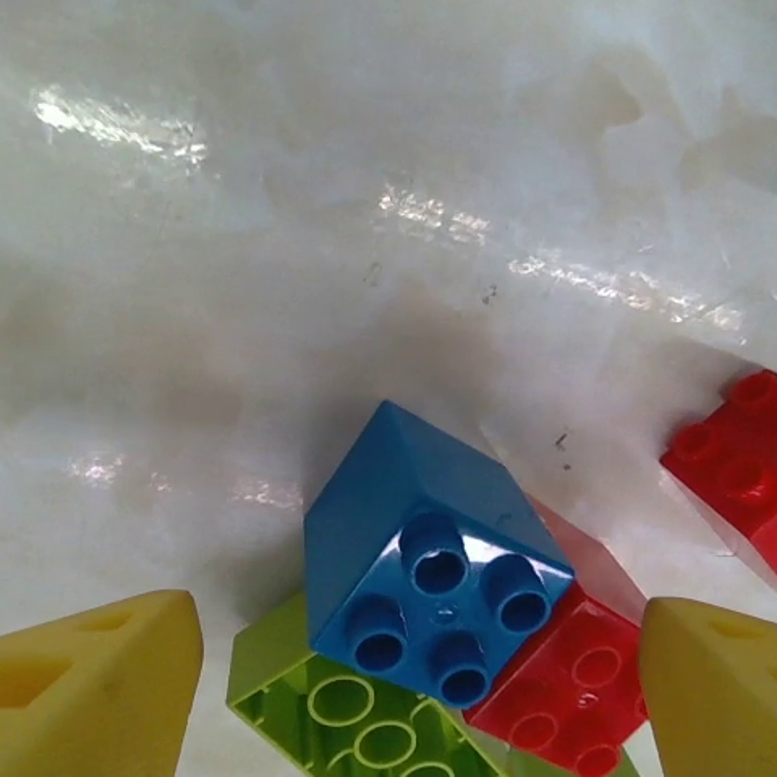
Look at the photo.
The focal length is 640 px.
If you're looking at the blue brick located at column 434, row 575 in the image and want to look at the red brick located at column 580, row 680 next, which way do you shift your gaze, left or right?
right
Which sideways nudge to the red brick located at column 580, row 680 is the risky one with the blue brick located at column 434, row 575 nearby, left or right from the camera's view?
left
